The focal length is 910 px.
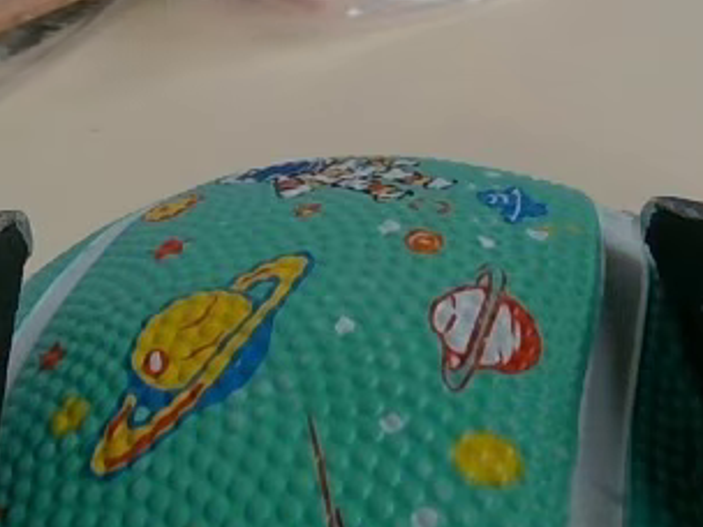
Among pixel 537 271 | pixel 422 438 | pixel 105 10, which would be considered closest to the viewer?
pixel 422 438

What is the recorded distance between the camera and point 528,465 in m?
0.080

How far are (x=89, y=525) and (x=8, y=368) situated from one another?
0.023 m

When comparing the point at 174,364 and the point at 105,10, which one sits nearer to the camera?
the point at 174,364

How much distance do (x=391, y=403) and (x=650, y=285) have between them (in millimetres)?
36

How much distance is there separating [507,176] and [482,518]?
55mm

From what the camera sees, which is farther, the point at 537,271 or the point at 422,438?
the point at 537,271

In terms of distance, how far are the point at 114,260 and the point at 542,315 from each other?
0.168 ft

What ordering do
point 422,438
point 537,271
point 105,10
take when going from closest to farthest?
point 422,438, point 537,271, point 105,10

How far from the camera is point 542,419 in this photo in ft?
0.276

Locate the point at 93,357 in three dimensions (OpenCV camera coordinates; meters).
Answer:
(-0.027, 0.010, 0.095)

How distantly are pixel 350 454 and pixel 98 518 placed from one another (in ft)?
0.075

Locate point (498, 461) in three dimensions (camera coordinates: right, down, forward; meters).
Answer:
(0.012, 0.016, 0.079)

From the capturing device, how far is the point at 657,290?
0.100 metres

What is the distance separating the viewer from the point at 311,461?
0.256ft

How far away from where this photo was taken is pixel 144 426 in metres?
0.085

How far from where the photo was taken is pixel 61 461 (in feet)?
0.282

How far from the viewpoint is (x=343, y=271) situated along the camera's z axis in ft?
0.316

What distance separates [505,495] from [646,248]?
0.039 metres

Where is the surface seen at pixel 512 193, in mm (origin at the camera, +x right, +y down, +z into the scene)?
(19, -9, 114)

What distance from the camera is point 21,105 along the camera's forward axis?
43.3cm

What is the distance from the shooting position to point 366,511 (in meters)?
0.075
